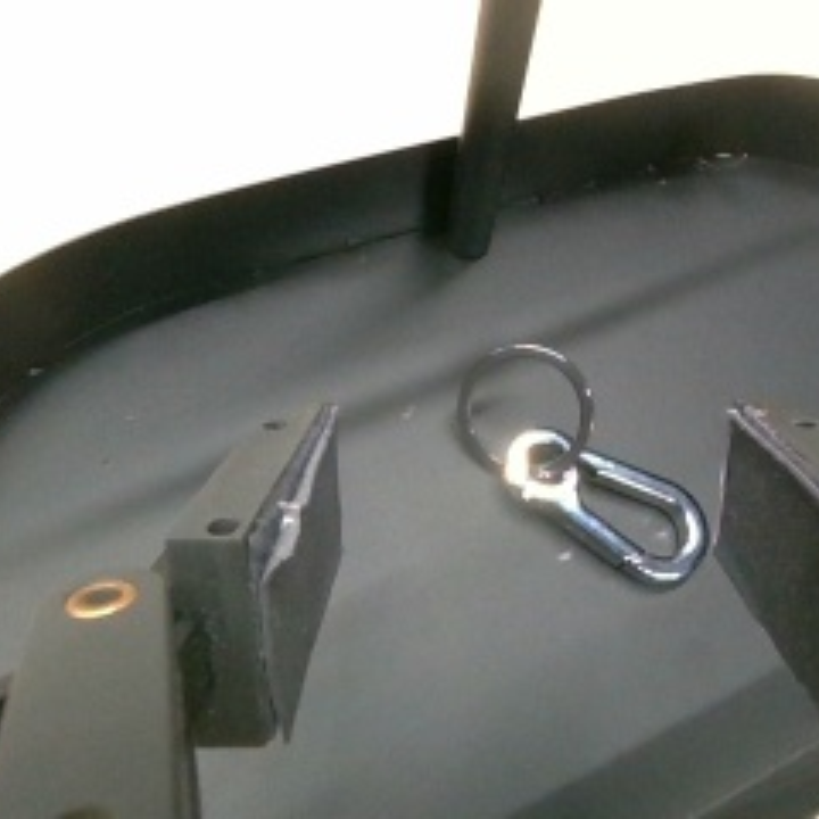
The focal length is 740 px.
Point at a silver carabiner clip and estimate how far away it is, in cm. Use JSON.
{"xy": [547, 493], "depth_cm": 16.5}
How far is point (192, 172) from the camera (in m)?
0.20
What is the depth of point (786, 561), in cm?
8.5
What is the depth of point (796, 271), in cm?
21.0
